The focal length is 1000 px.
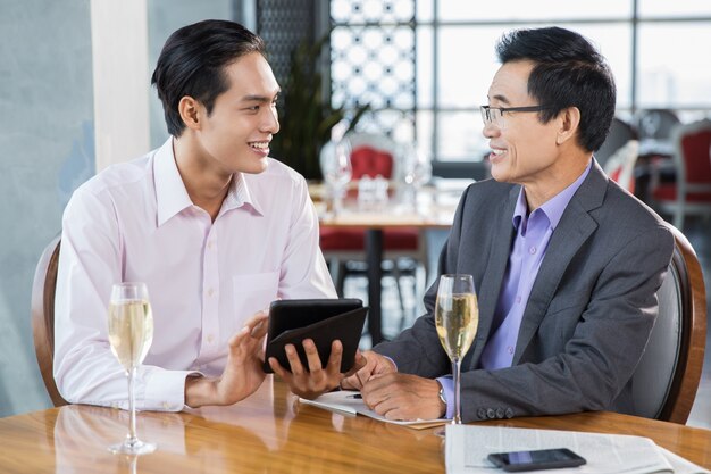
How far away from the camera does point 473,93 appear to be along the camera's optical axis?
35.1 ft

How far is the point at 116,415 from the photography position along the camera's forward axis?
5.43 ft

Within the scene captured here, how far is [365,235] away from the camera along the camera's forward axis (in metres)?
5.54

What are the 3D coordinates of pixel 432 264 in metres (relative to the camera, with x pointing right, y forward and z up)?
(0.59, 7.61, -0.21)

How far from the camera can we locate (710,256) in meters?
8.11

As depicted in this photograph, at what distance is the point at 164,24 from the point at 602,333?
126 inches

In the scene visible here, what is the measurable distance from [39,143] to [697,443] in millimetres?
1891

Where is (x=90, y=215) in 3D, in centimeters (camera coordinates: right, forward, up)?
(-53, 199, 4)

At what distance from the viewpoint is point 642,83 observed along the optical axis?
10422 mm

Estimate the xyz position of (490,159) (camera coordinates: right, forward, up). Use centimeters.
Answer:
(27, 200, 16)

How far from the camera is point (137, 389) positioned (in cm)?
169

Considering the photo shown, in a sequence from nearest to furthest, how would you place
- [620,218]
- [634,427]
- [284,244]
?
1. [634,427]
2. [620,218]
3. [284,244]

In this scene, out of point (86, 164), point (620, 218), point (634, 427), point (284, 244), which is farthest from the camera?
point (86, 164)

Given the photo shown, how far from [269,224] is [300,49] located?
497cm

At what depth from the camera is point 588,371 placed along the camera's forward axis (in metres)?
1.72

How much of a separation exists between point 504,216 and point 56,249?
914mm

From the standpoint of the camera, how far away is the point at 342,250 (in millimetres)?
5543

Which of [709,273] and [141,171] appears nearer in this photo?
[141,171]

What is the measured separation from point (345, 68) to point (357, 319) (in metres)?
8.60

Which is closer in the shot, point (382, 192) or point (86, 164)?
point (86, 164)

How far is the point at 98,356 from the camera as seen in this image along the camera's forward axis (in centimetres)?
179

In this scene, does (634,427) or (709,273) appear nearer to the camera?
(634,427)

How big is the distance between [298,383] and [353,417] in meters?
0.12
